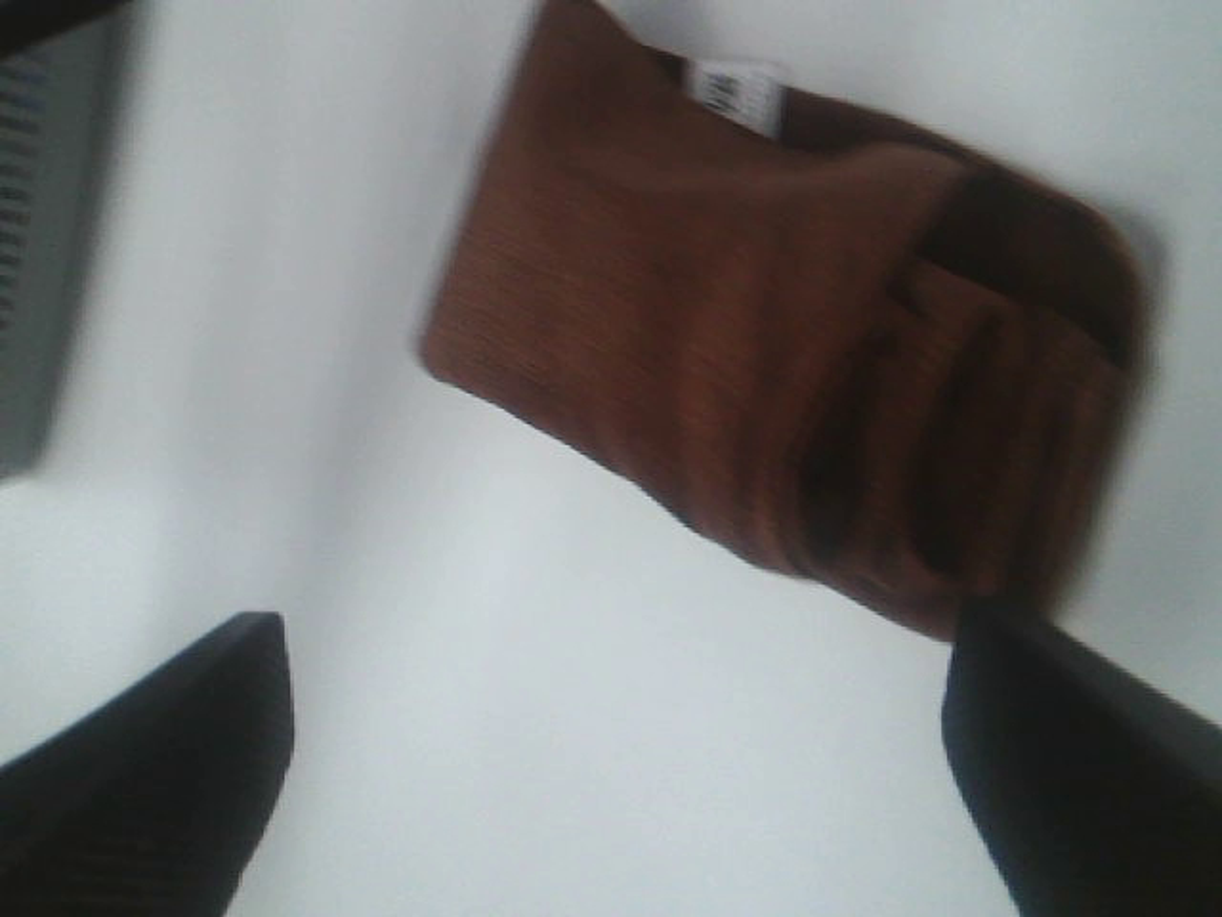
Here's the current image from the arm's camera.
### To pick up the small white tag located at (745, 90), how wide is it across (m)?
Roughly 0.016 m.

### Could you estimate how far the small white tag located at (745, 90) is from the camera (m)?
Roughly 0.258 m.

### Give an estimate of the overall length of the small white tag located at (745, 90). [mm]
Roughly 26 mm.

